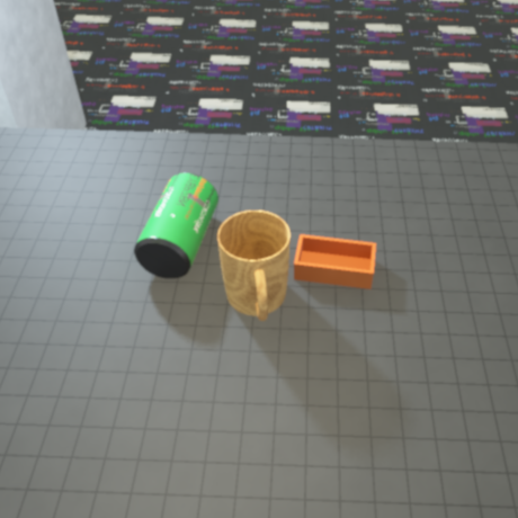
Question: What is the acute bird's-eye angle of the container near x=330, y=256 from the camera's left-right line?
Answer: approximately 11 degrees

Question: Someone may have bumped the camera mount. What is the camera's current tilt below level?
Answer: approximately 47 degrees

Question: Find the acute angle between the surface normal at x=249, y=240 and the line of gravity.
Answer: approximately 88 degrees

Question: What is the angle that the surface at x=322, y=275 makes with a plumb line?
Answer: approximately 0 degrees

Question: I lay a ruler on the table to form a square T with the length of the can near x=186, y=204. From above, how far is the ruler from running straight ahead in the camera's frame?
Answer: approximately 77 degrees

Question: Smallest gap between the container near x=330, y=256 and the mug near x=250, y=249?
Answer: approximately 1 centimetre

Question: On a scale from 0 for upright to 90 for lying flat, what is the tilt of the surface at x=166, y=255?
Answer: approximately 0 degrees

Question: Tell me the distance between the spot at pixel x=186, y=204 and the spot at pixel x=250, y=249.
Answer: approximately 9 centimetres

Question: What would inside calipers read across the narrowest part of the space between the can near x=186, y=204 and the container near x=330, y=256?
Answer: approximately 11 centimetres

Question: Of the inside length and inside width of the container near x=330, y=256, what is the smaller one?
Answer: approximately 4 centimetres

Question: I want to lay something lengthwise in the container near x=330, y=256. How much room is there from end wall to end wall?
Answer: approximately 8 centimetres

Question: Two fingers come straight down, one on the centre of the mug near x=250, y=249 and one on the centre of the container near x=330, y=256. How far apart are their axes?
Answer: approximately 10 centimetres

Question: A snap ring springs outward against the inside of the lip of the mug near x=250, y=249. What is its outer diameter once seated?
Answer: approximately 7 centimetres

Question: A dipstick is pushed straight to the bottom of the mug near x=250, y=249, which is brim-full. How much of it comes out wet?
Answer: approximately 9 centimetres

